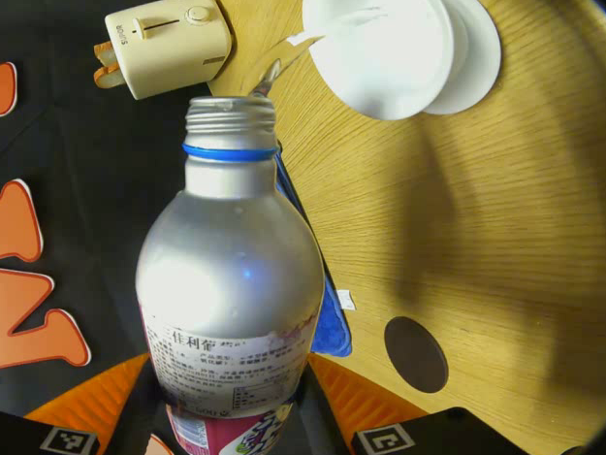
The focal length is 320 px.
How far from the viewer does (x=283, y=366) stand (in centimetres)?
9.4

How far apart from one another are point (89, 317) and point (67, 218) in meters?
0.204

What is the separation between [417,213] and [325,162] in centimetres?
12.9

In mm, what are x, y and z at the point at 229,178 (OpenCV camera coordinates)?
(-20, -15, 81)

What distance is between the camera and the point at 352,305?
1.202 ft

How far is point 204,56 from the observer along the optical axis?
14.45 inches

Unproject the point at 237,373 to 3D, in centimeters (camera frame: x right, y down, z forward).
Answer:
(-1.8, 5.2, 8.5)

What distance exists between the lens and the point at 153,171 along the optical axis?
0.487 metres

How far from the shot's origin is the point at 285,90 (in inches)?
12.75

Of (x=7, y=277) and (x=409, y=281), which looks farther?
(x=7, y=277)

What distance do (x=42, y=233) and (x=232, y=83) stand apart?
44.3cm

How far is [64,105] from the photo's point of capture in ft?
1.237

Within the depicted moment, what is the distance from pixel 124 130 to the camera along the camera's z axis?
44.6 centimetres

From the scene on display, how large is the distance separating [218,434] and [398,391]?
0.292 metres

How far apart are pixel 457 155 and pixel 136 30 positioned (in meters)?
0.409

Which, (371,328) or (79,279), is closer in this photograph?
(371,328)

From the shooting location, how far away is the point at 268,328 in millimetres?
82

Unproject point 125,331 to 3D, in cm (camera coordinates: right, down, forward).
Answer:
(-29.2, 20.8, 43.9)

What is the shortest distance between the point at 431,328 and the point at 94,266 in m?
0.505

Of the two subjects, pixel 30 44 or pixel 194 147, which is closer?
pixel 194 147

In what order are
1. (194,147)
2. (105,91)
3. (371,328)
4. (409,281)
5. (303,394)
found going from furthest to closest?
1. (105,91)
2. (371,328)
3. (409,281)
4. (303,394)
5. (194,147)

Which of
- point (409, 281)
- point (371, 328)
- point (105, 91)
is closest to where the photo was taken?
point (409, 281)

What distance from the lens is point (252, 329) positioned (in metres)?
0.080
